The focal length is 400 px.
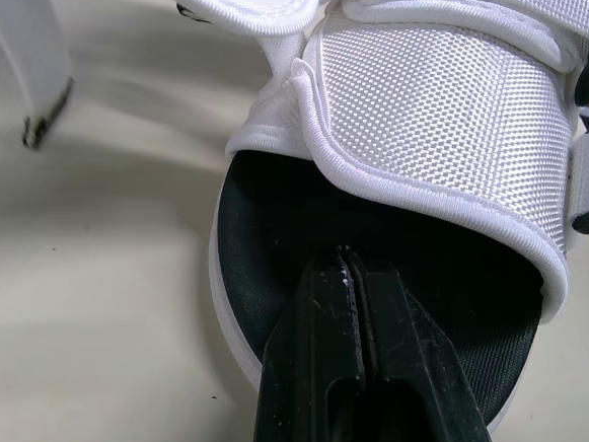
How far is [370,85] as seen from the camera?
0.307 feet

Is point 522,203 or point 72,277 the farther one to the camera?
point 72,277

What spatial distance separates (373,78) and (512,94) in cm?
3.4

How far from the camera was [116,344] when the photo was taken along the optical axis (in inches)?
4.04

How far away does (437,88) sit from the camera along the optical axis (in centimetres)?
9.0

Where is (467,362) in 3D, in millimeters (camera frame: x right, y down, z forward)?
(40, 32, 89)

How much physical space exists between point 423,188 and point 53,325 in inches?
3.86

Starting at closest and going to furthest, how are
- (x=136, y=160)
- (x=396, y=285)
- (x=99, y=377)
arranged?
(x=396, y=285) → (x=99, y=377) → (x=136, y=160)

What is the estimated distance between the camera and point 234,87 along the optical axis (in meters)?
0.190

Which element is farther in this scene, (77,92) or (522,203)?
(77,92)

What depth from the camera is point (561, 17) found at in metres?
0.095

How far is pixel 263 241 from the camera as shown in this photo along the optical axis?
0.106 metres

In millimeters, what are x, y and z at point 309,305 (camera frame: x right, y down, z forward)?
(3, 14, 67)

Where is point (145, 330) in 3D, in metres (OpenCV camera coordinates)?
(-0.039, 0.029, 0.106)

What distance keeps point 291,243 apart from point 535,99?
7.1 centimetres

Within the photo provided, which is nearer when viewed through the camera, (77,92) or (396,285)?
(396,285)

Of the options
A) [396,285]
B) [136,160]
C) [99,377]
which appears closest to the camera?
[396,285]

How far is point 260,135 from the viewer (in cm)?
10.8

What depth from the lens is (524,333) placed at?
9.2 centimetres

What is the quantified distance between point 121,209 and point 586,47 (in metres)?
0.143

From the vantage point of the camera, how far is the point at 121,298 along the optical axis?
11.1 cm

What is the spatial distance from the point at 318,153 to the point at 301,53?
4.4 cm

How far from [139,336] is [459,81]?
0.332 feet
